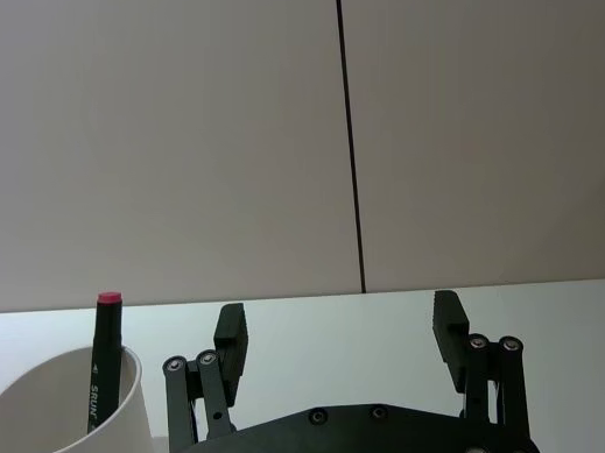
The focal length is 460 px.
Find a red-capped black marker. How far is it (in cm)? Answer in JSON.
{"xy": [106, 341], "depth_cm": 29.0}
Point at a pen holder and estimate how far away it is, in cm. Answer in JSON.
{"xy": [36, 417], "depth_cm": 29.5}
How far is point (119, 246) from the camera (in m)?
0.51
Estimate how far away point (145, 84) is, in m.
0.43
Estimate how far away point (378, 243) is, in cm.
49.2
